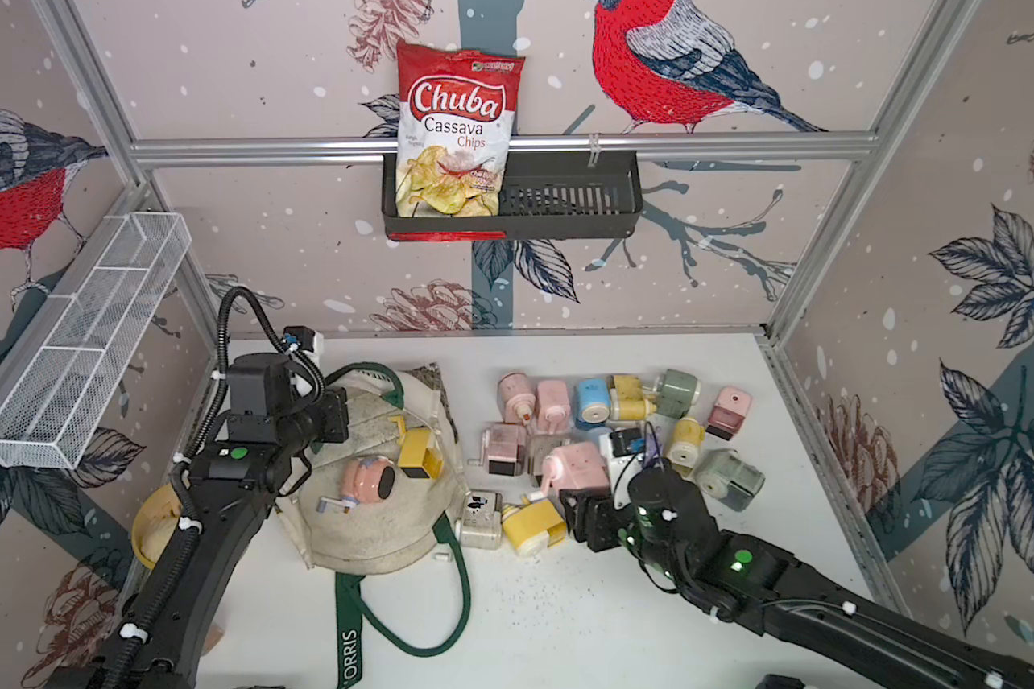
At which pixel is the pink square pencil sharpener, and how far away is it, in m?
(730, 409), 1.024 m
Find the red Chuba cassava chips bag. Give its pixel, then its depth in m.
(452, 162), 0.878 m
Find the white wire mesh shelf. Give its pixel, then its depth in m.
(106, 309), 0.841 m
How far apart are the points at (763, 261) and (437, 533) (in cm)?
82.4
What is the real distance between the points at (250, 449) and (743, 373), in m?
0.982
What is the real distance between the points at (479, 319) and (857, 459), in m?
0.750
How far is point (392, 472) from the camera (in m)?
0.976
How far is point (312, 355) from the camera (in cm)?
72.6
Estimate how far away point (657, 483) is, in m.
0.602
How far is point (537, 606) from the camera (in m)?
0.873
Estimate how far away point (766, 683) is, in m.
0.689
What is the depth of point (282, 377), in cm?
62.6
